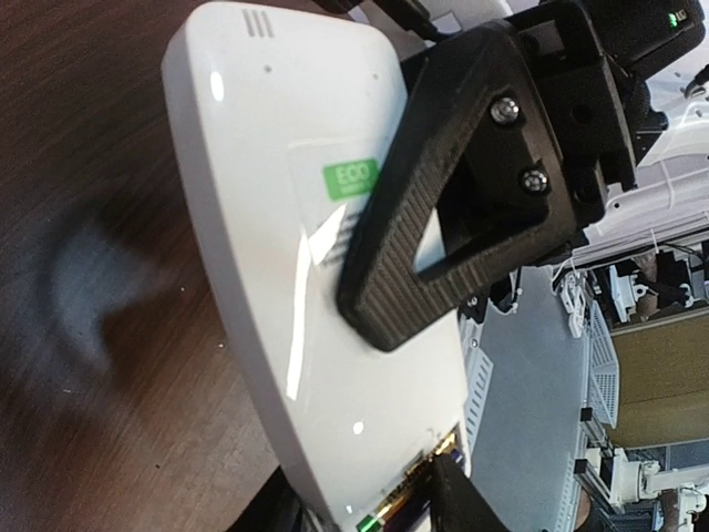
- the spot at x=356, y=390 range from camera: 7 centimetres
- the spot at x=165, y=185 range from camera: 22 centimetres
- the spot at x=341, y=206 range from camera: 7 centimetres
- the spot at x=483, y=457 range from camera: 37 centimetres
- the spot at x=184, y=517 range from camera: 17 centimetres
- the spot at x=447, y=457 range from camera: 9 centimetres
